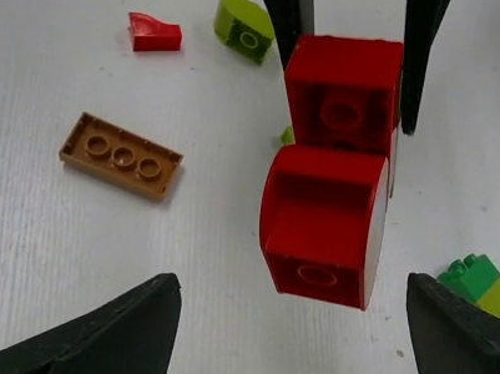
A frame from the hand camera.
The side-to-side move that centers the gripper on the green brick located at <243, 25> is 39 millimeters to the left.
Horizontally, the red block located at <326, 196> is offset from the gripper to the right.
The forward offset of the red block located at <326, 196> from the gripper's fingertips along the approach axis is 17 millimeters.
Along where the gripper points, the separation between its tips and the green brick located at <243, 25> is 241 millimeters.
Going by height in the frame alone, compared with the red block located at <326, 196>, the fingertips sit lower.
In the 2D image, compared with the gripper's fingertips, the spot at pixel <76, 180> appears higher.
